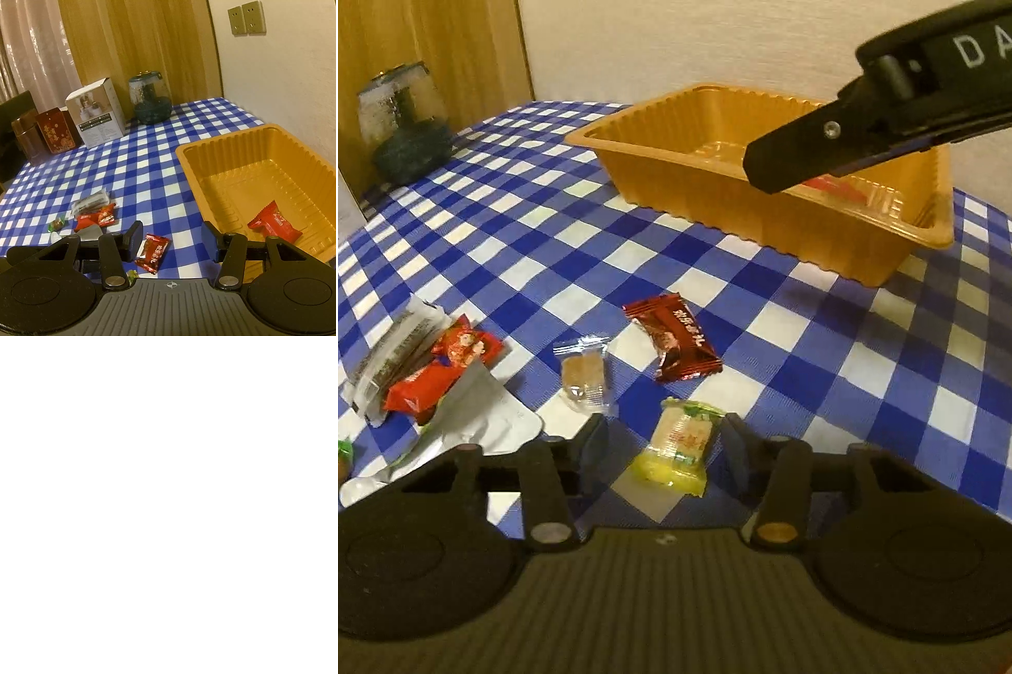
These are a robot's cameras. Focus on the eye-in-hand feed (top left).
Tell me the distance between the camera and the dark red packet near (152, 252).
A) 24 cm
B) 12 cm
A
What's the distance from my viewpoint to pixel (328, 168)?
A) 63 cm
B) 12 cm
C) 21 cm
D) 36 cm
C
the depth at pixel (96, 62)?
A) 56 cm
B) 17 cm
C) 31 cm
A
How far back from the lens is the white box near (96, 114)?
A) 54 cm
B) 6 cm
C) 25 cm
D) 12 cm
A
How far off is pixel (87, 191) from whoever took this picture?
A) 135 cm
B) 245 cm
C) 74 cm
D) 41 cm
D
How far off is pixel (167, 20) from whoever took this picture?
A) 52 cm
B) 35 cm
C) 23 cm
A
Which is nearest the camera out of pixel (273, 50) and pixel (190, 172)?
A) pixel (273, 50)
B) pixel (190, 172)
B
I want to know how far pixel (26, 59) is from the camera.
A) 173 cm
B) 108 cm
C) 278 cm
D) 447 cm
B
